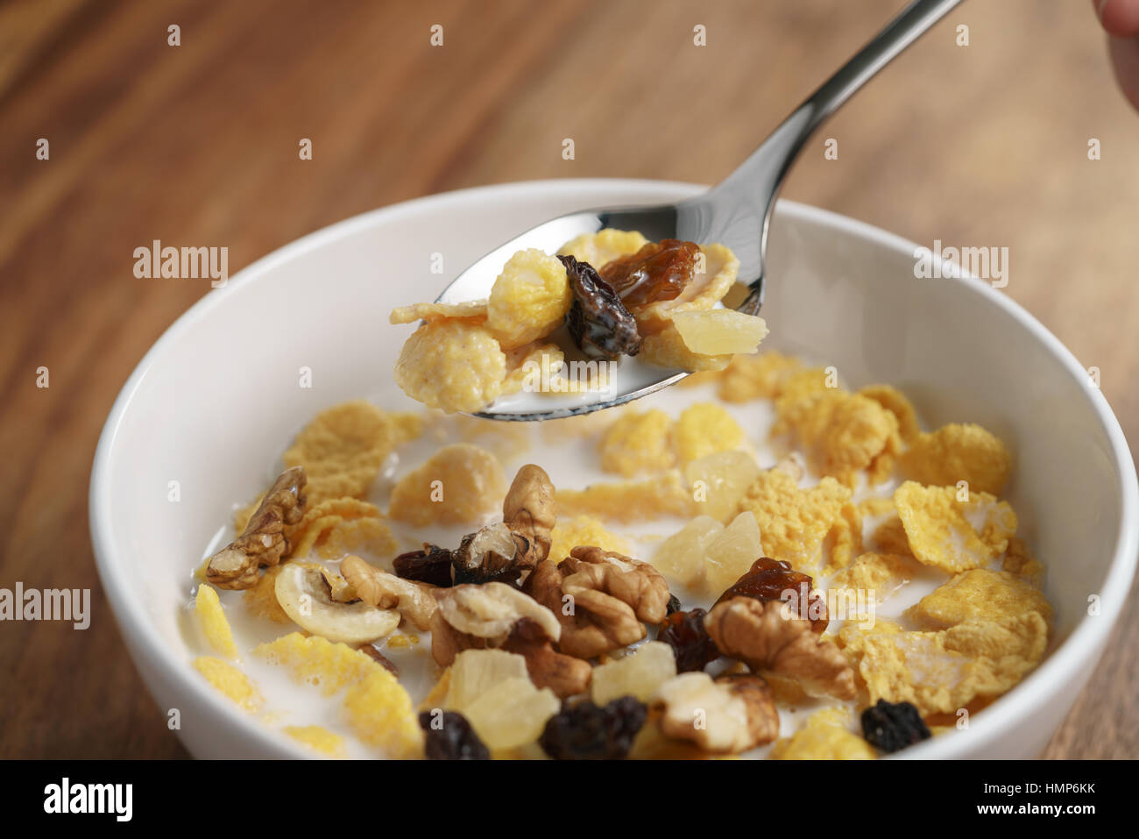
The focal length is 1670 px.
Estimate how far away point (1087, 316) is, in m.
0.32
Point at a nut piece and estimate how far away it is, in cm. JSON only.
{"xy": [779, 645], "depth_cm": 21.9}
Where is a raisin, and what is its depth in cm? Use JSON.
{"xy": [593, 729], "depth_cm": 20.7}
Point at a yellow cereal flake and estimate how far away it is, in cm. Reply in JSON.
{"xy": [952, 663], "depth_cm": 22.8}
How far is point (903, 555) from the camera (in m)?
0.25
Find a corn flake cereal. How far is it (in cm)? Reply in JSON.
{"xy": [953, 526], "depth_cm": 25.0}
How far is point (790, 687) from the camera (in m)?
0.23
